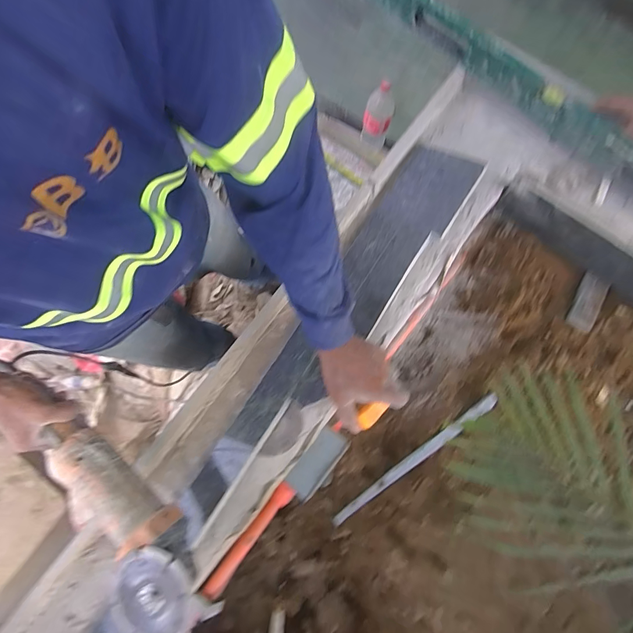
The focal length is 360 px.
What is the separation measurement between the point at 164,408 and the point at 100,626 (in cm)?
80.2

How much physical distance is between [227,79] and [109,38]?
0.255 feet

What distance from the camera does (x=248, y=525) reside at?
57.4cm

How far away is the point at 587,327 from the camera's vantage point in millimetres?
684

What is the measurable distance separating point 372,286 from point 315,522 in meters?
0.440

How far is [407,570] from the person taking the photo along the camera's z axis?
60.5 centimetres

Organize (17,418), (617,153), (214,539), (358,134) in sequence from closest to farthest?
(17,418), (214,539), (617,153), (358,134)

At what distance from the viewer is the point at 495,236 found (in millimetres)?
738

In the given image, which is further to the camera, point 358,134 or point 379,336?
point 358,134

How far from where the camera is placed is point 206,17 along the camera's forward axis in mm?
203

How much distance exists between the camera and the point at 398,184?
67.6 centimetres

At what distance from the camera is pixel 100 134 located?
21.5 cm

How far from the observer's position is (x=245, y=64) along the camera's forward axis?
242 millimetres

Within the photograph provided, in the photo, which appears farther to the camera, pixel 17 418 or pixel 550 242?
pixel 550 242

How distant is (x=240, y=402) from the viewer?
23.79 inches

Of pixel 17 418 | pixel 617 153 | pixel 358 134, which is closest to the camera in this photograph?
pixel 17 418

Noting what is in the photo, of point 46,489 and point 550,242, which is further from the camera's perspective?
point 46,489

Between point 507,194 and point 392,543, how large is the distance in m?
0.659

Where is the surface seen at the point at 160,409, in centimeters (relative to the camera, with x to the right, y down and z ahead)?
(-56.1, 33.5, 131.3)

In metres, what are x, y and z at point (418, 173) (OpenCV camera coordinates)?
(0.187, -0.265, 0.672)

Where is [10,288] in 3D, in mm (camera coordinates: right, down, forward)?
(-202, -19, 240)

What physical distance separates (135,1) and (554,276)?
75.7 cm

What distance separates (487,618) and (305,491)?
1.034 feet
